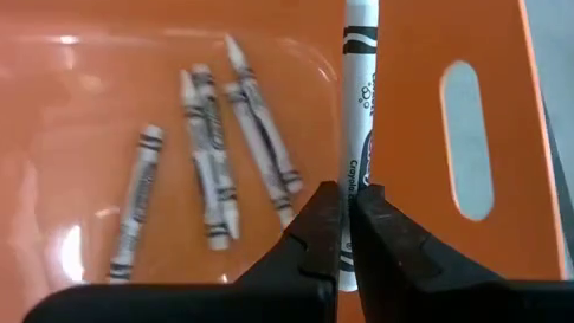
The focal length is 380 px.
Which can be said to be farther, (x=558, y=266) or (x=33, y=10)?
(x=33, y=10)

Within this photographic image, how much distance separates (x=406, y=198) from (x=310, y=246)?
4.58 inches

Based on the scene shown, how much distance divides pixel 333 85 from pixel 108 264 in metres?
0.149

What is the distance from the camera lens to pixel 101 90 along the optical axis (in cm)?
19.6

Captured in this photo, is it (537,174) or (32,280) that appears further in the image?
(32,280)

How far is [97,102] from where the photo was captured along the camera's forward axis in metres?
0.196

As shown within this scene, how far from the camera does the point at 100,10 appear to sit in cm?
19.0

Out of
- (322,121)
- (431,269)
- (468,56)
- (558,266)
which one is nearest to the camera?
(431,269)

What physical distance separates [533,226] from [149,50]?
190 millimetres

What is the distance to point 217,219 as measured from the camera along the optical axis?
199 mm

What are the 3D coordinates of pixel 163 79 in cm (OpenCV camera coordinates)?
(-6.4, -4.3, 20.4)

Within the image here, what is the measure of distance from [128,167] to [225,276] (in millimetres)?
73

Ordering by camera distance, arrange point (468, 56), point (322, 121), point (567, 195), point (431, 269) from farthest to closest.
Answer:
1. point (567, 195)
2. point (322, 121)
3. point (468, 56)
4. point (431, 269)

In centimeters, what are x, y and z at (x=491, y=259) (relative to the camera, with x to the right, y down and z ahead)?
(7.1, 3.4, 12.9)

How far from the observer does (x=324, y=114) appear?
0.222m

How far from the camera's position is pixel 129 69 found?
0.657 ft

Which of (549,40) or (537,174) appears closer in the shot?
(537,174)

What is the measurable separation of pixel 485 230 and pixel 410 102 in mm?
67

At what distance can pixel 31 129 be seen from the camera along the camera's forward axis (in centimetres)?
18.8

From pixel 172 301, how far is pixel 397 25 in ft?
0.546

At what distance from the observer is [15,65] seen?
0.620ft

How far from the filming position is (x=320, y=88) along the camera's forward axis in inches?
8.77

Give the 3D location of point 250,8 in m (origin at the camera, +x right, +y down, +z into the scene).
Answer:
(-0.019, -0.079, 0.195)
